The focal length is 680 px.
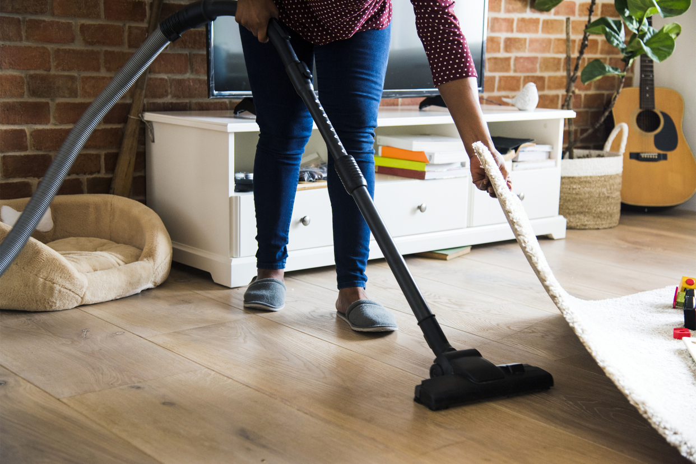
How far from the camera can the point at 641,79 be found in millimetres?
3127

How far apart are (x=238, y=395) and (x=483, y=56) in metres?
1.87

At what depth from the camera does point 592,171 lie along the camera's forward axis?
8.73 feet

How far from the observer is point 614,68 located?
2889 millimetres

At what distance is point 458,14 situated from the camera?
2.47 m

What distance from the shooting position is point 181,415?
101 cm

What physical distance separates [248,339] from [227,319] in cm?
15

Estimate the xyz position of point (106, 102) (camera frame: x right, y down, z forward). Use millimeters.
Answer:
(-498, -266, 1399)

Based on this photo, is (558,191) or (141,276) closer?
(141,276)

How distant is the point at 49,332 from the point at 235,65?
942 mm

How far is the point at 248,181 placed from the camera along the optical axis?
6.03 ft

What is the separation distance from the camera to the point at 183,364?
122 cm

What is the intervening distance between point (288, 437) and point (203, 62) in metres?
1.52

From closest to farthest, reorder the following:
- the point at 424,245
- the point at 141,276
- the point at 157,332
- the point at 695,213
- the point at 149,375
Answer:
the point at 149,375
the point at 157,332
the point at 141,276
the point at 424,245
the point at 695,213

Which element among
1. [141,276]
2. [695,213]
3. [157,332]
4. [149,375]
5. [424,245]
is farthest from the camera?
[695,213]

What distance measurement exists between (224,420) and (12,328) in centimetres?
66

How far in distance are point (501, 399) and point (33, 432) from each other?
0.70 meters

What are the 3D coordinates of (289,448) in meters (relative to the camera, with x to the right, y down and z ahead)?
(-0.08, 0.29, 0.92)

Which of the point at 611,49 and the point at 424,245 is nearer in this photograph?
the point at 424,245

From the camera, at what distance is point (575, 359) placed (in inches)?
50.9

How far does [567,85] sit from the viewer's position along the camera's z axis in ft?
9.44

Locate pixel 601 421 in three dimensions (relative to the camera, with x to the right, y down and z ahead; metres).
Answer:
(0.38, 0.29, 1.03)

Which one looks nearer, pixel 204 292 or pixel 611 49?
pixel 204 292
